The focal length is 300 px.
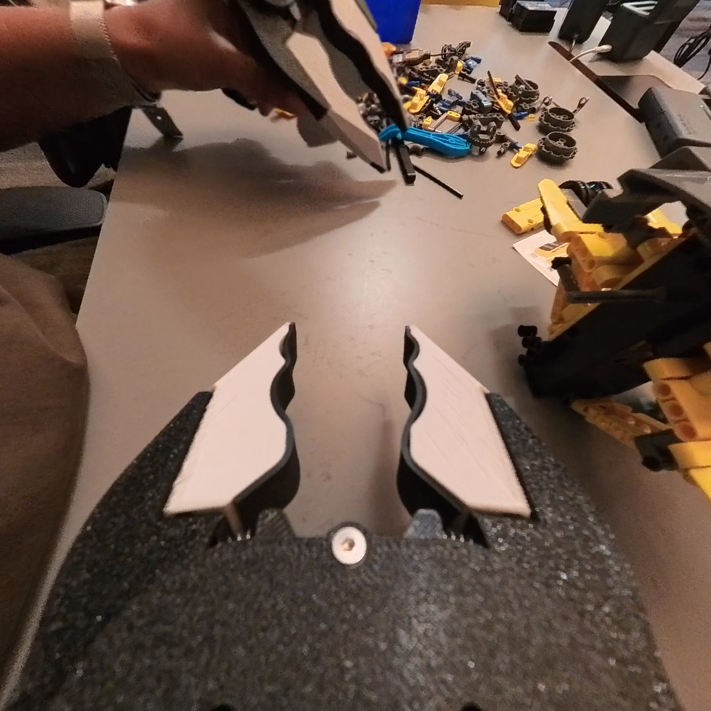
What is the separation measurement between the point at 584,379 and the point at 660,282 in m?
0.061

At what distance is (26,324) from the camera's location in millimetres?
162

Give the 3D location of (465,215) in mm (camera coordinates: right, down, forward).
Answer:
(98, -124, 265)

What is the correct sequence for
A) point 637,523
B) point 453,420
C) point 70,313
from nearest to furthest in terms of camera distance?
point 453,420, point 637,523, point 70,313

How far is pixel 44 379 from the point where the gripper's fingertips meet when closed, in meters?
0.167

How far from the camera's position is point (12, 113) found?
0.228 meters

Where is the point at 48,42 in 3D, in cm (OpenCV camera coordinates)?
(-21.0, -21.4, 20.4)

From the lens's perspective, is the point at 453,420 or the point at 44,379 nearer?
the point at 453,420

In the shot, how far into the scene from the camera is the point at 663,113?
0.339 meters

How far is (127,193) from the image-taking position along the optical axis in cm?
24.9

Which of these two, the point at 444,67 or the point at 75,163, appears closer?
the point at 444,67

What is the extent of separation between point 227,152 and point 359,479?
316 mm

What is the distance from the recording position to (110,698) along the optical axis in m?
0.037

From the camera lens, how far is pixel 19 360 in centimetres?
15.2

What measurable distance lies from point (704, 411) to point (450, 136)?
32.1 cm

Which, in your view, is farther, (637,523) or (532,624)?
(637,523)

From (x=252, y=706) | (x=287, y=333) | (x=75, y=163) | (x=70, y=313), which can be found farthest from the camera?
(x=75, y=163)

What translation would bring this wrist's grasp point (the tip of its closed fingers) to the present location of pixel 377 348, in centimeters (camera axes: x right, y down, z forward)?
(1.5, 1.0, 4.4)

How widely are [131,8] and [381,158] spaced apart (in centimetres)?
19.4

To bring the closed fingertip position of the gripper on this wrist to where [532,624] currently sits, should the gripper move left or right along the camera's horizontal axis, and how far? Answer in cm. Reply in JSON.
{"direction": "right", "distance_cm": 2.6}

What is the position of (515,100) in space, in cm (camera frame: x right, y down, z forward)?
(18.7, -29.9, 34.9)

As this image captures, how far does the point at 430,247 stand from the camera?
244mm

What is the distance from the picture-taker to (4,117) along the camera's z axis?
22.8cm

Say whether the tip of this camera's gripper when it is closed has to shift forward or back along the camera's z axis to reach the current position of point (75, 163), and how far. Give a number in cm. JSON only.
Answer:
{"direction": "forward", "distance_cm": 50.7}

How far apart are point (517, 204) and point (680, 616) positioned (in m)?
0.295

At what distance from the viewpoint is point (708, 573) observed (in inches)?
5.83

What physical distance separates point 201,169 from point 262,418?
288mm
